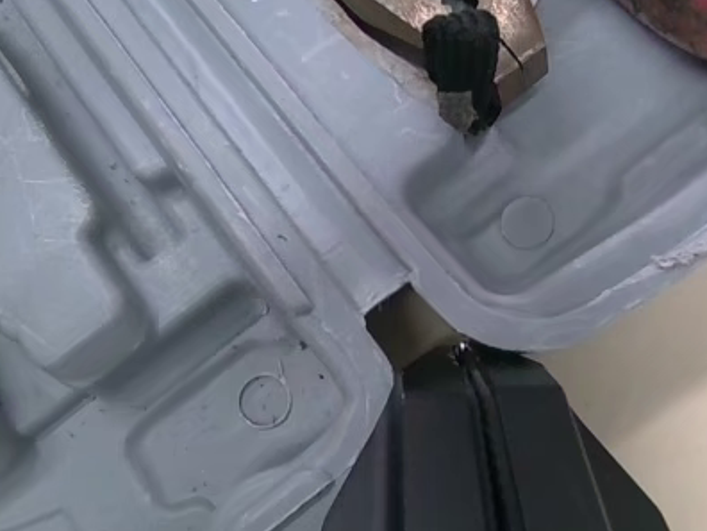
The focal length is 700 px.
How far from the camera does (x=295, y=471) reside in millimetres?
86

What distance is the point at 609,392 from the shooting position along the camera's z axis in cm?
10.0

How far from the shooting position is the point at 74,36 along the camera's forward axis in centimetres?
11.7

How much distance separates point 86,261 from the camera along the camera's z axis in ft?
0.332

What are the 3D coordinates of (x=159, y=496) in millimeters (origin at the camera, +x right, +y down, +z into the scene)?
(-27, 32, 98)

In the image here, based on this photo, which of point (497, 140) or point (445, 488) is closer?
point (445, 488)

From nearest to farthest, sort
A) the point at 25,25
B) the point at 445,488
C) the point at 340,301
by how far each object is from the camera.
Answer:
the point at 445,488, the point at 340,301, the point at 25,25

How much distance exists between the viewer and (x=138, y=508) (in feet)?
0.320

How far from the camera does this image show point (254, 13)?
0.109 meters

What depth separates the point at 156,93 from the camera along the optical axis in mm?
108

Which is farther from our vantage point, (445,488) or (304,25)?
(304,25)

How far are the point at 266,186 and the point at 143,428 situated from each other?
0.038m

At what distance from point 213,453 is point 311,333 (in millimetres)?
24

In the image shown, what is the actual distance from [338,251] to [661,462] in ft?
0.180

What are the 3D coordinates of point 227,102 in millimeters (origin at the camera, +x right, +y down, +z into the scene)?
(-18, -24, 106)

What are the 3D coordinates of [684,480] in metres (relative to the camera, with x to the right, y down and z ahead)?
(0.047, 0.030, 0.095)

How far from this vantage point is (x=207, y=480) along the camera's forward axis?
97mm

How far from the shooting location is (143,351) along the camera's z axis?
101mm

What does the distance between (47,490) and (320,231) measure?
54 mm

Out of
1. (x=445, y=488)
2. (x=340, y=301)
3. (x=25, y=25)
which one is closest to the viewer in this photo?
(x=445, y=488)

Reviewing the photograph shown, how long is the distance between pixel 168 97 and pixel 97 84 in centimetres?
1.4

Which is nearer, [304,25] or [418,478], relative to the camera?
[418,478]

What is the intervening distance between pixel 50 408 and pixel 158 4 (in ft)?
0.208
